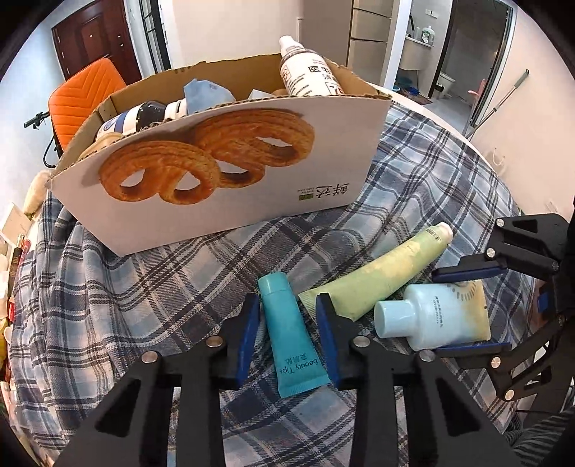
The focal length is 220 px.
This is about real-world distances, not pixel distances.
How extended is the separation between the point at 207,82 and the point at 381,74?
2.126 meters

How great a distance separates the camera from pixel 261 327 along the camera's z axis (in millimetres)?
120

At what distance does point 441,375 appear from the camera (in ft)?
0.167

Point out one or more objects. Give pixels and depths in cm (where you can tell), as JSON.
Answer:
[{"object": "light green tube", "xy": [381, 277], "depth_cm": 12.6}, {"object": "orange chair", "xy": [83, 93]}, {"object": "cardboard box", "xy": [223, 201], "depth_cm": 13.3}, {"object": "blue plaid cloth", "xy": [108, 295], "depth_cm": 11.5}, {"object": "teal tube", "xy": [293, 341], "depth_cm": 11.1}]

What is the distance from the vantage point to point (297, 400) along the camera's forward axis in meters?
0.101

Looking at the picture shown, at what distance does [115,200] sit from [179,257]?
65 millimetres

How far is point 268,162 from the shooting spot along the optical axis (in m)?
0.115

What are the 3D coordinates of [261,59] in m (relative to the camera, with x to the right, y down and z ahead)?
(-0.025, -0.171, 0.153)

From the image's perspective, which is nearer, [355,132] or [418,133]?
[355,132]

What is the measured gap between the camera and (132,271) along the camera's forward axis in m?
0.144

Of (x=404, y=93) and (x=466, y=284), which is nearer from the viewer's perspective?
(x=466, y=284)

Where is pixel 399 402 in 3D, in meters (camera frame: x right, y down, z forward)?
(0.068, 0.098, 0.095)

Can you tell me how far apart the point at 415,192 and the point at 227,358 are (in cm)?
18.8

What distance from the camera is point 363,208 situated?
0.170 m

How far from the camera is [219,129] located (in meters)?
0.089

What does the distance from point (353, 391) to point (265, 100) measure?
0.526ft

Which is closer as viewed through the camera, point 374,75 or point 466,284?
point 466,284

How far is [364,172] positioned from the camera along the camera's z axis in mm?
140
